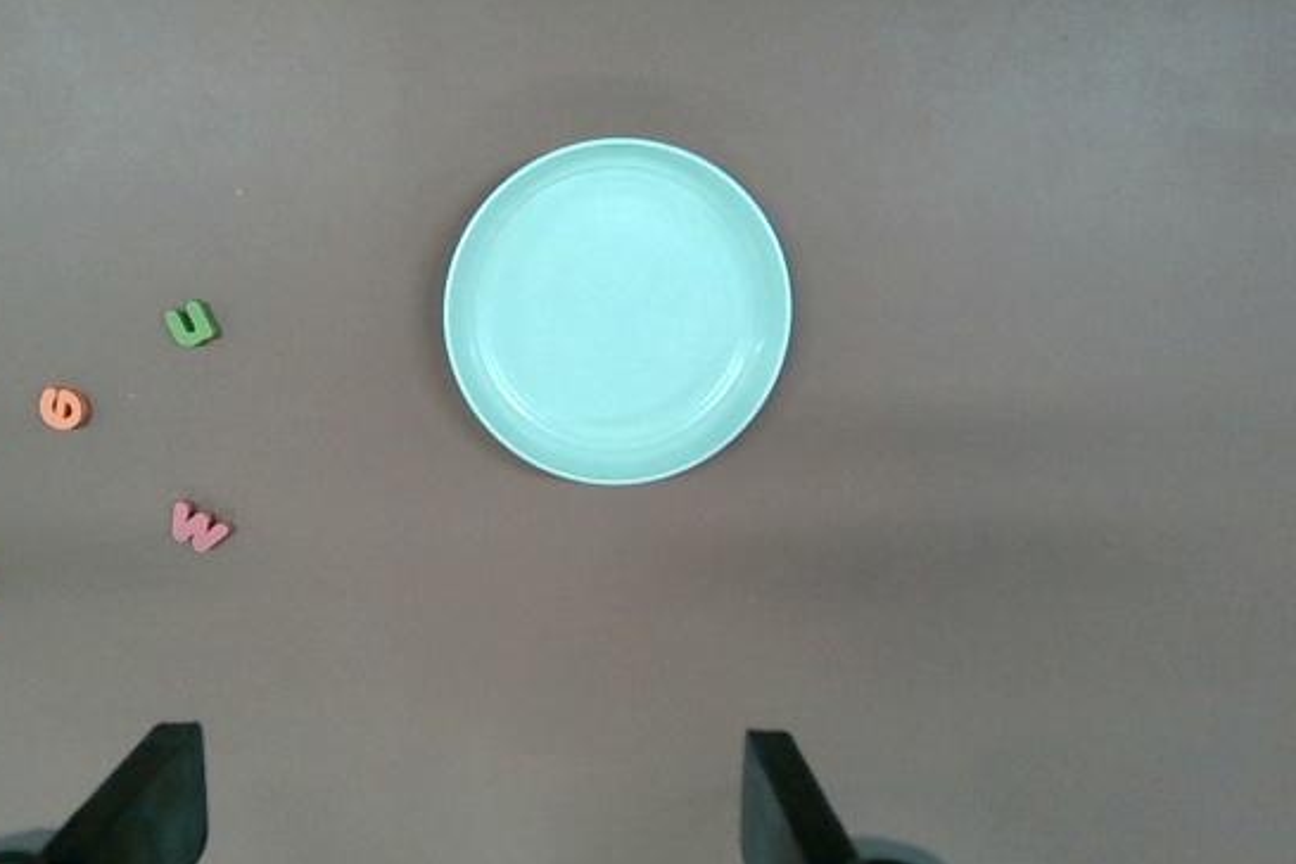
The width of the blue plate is twenty centimetres.
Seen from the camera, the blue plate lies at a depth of fifty-four centimetres.
